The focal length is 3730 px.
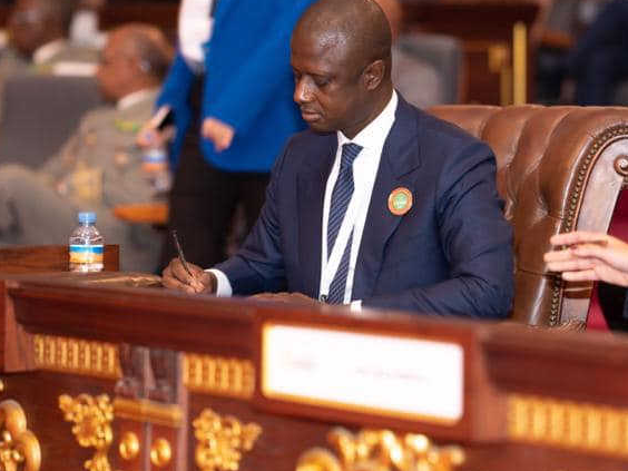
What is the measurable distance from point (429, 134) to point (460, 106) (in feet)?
4.36

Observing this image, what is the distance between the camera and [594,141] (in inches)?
294

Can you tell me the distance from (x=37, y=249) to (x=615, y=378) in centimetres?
337

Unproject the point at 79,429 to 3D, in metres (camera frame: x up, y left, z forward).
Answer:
(-0.32, 0.39, 6.21)

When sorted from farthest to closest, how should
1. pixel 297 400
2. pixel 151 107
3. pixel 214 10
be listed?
pixel 151 107
pixel 214 10
pixel 297 400

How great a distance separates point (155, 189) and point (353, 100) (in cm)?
522

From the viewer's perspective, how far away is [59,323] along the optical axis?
6249mm

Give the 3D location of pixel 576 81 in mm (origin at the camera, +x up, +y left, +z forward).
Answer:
(712, -1216, 17262)

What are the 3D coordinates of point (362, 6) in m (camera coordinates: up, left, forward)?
(0.42, -0.09, 6.81)

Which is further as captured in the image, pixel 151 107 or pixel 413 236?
pixel 151 107

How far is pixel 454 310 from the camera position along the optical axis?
20.9ft

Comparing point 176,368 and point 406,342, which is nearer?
point 406,342

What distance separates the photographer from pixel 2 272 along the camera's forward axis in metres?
6.77

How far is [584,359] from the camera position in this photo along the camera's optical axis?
4602 millimetres

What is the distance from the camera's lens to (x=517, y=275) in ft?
24.9

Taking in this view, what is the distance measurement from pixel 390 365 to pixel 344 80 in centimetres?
180

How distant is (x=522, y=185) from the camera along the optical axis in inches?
302

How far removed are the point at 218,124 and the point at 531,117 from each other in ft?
4.60

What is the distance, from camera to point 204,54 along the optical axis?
9544 millimetres

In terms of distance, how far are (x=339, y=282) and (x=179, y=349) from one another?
41.4 inches

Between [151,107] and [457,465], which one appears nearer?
[457,465]

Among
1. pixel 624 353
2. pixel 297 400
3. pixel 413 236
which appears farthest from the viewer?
pixel 413 236

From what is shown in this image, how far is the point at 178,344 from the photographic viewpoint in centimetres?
585
